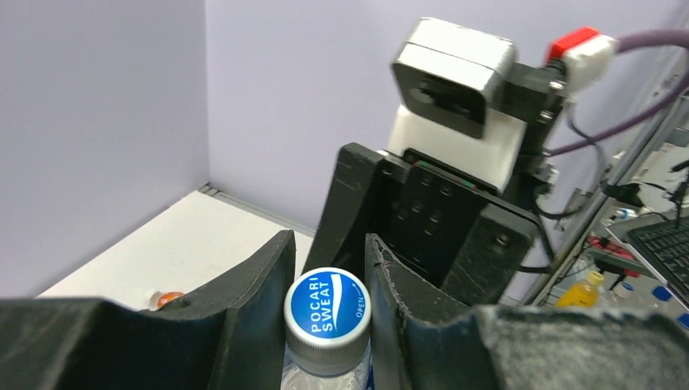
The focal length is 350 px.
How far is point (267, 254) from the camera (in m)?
0.113
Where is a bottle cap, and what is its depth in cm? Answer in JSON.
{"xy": [594, 278], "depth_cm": 75.5}
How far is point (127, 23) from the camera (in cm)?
70.9
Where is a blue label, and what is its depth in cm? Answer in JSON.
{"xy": [328, 301], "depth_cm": 11.5}
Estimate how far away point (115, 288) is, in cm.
78.0
